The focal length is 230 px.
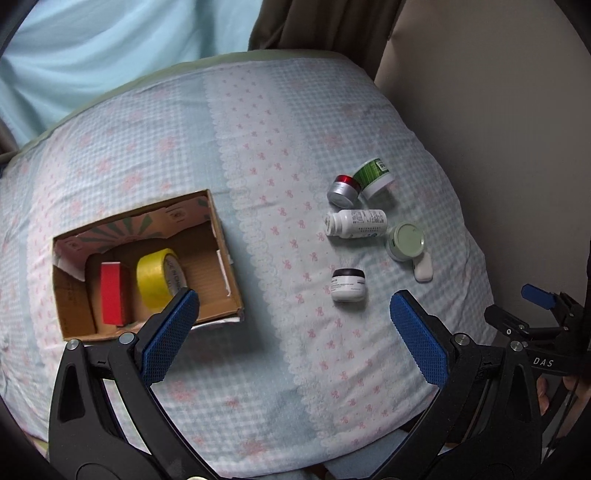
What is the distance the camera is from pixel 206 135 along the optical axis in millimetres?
430

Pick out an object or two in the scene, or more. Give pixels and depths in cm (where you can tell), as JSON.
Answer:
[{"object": "red block", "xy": [112, 293], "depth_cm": 26.4}, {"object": "cardboard box", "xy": [229, 258]}, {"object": "yellow tape roll", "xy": [159, 277], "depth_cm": 24.7}]

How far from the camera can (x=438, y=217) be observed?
0.45 m

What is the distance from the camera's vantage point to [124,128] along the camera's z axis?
0.41 meters

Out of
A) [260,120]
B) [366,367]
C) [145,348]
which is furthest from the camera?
[260,120]

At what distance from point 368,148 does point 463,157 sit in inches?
14.40

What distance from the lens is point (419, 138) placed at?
2.263ft

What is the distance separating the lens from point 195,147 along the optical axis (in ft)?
1.36

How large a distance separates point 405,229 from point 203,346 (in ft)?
1.31

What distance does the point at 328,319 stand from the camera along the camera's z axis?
35.0cm

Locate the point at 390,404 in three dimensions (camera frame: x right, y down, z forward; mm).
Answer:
(173, 326, 292)

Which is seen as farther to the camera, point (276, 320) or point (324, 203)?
point (324, 203)

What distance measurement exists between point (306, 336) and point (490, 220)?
63.0cm

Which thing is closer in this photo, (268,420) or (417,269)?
(268,420)

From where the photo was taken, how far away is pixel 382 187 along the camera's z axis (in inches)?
15.01

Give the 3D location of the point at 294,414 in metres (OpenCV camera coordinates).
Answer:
(-0.001, 0.308, 0.276)

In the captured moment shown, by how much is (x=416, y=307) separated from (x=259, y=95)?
21.82 inches

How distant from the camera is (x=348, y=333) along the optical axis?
0.34 m
